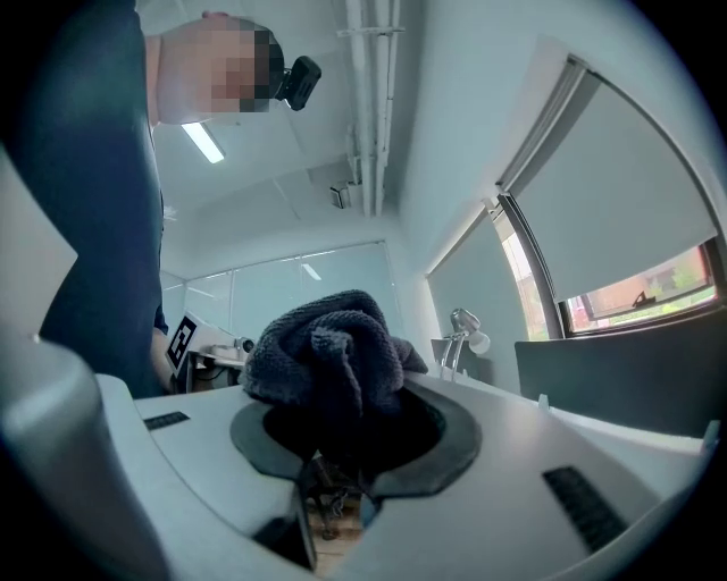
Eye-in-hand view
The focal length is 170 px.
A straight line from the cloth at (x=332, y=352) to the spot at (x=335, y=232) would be 2.36 metres long.
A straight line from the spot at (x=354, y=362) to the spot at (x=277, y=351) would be 0.04 metres long.
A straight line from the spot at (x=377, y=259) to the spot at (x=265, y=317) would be 1.64 metres long.
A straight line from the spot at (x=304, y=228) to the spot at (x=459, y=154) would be 2.08 metres long.
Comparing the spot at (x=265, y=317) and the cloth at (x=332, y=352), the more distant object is the spot at (x=265, y=317).
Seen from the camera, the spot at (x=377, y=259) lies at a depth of 2.16 metres.
